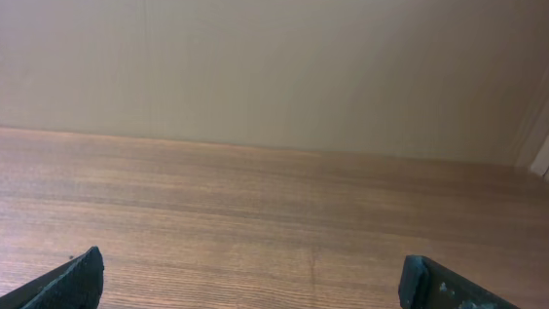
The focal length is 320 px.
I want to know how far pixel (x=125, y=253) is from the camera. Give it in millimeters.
342 millimeters
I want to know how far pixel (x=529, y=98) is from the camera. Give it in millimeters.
608 millimeters
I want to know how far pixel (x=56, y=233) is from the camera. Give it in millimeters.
358 millimeters
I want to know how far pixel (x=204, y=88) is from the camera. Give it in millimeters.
589 millimeters
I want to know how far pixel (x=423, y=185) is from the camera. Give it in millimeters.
556 millimeters
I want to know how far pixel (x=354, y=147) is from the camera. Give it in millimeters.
650 millimeters
